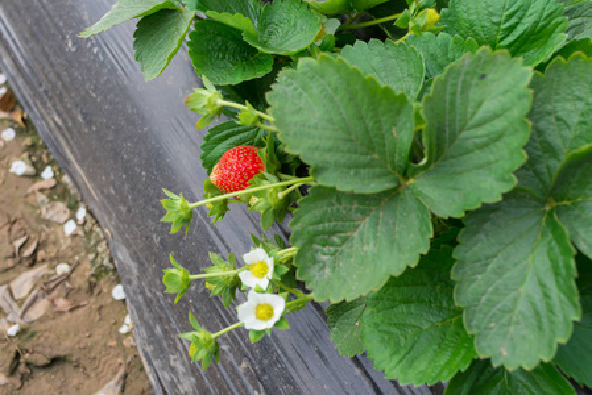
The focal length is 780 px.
Input: Would you say the white strawberry flower seen at (261, 311) or the green leaf seen at (516, 281) is farther from the camera?
Options: the white strawberry flower | the green leaf
Output: the white strawberry flower
Input: Please report the distance between the lens and the hairy stem seen at (252, 190).
Options: 0.12 meters | 0.73 meters | 0.22 meters | 0.40 meters
Output: 0.40 meters
Input: Which is more close to camera, the green foliage seen at (472, 133) or the red strawberry seen at (236, 169)?
Options: the green foliage | the red strawberry
Output: the green foliage
Input: Jaw opening for the red strawberry seen at (236, 169)?
Options: 0.02 meters | 0.04 meters
Output: 0.02 meters
Input: the white strawberry flower seen at (261, 311) broader than 0.013 meters
Options: Yes | No
Output: Yes
Input: The green foliage seen at (472, 133): how long?
Options: 0.07 meters | 0.03 meters
Output: 0.07 meters
Input: how far is the hairy stem seen at (252, 190) from the red strawberry seen at (236, 169) in real life
Options: 0.03 meters | 0.05 meters
Output: 0.05 meters
